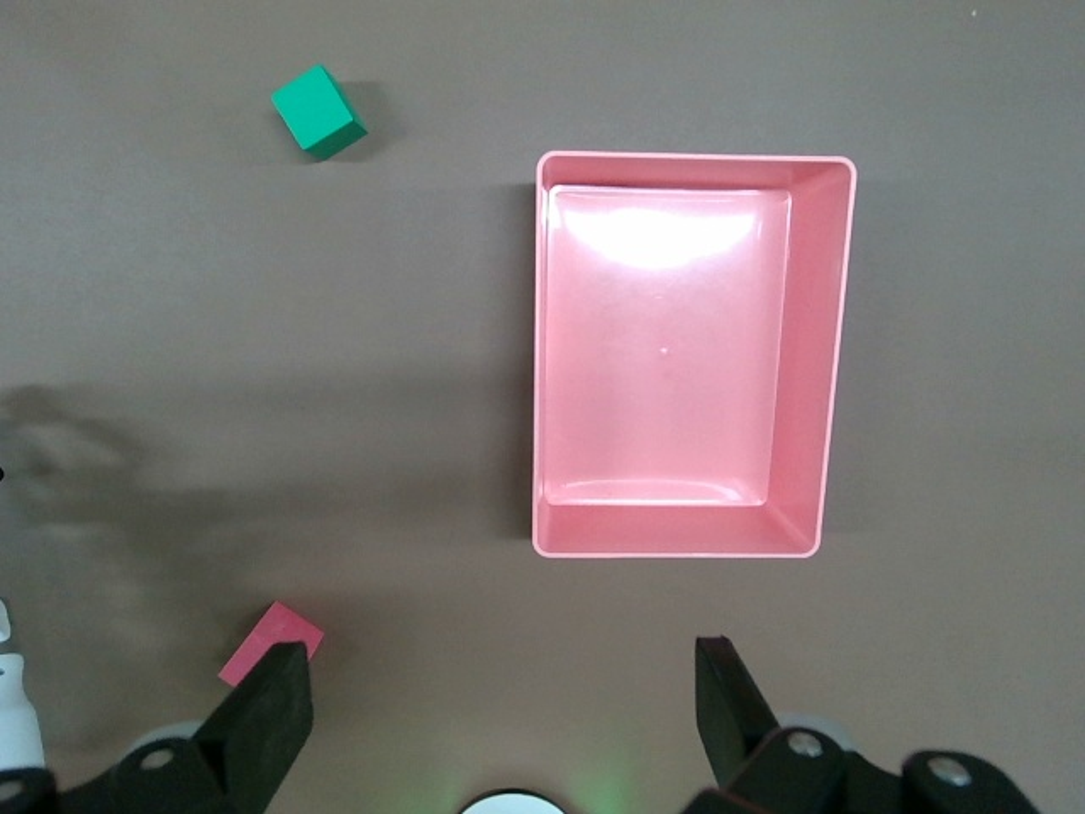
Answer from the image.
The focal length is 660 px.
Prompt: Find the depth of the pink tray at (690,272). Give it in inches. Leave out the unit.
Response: 23.6

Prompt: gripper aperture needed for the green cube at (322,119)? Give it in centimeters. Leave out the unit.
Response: 5.2

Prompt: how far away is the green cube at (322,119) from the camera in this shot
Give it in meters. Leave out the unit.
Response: 0.522

